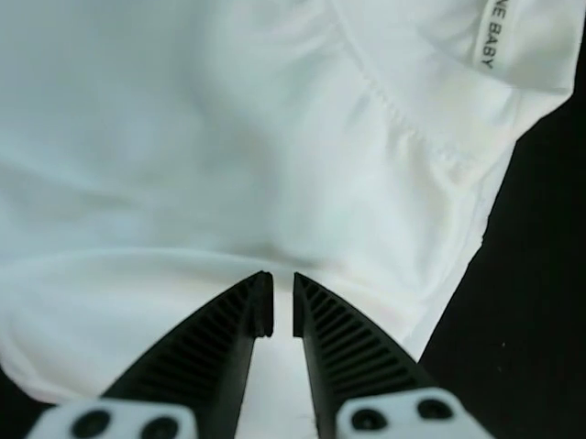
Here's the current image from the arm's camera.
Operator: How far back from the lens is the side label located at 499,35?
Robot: 14.9 centimetres
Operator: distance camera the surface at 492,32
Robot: 14.9 centimetres
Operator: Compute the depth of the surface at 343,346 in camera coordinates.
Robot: 9.5 centimetres
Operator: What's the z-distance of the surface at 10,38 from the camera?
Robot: 13.2 centimetres
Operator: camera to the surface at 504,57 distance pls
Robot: 15.1 centimetres
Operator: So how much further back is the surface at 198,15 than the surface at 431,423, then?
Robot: 6.8 centimetres
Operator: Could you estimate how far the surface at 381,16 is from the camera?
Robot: 14.7 centimetres
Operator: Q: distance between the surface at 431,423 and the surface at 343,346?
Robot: 2.8 centimetres
